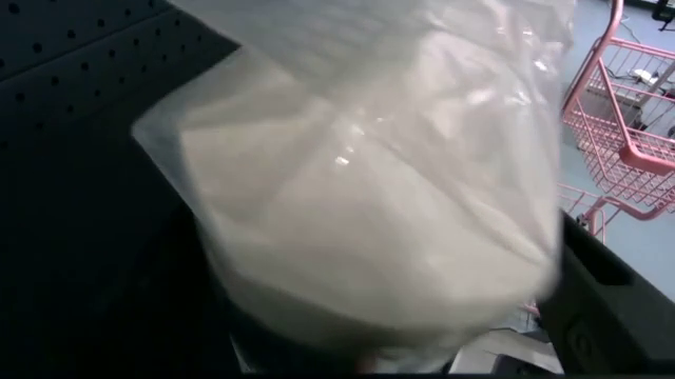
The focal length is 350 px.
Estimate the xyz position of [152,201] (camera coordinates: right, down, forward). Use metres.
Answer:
(-0.130, 0.003, 0.246)

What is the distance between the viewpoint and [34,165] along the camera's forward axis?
0.805 ft

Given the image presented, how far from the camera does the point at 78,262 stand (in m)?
0.21

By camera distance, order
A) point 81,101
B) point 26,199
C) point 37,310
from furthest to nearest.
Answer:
point 81,101 > point 26,199 > point 37,310

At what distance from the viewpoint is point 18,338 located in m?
0.18

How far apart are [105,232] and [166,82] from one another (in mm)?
165

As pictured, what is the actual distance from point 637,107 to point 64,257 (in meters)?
2.77

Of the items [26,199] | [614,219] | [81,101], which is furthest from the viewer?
[614,219]

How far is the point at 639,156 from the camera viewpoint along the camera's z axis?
25.31 inches

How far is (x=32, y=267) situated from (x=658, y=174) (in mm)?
903

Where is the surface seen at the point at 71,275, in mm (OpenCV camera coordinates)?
(-156, 45, 204)

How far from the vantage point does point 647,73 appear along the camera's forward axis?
2.21 metres

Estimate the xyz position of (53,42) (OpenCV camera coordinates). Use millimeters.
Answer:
(-199, -110, 244)

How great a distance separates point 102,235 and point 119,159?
6.8 centimetres

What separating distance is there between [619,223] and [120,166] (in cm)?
196.5

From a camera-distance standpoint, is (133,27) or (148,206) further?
(133,27)

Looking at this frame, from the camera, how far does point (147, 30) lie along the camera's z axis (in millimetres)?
303

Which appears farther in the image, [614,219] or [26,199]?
[614,219]

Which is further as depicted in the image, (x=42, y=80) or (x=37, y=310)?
(x=42, y=80)

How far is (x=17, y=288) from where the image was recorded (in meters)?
0.19

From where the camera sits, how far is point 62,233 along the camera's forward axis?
22.0cm

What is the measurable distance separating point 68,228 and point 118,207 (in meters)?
0.03

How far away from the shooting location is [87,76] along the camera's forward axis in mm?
272
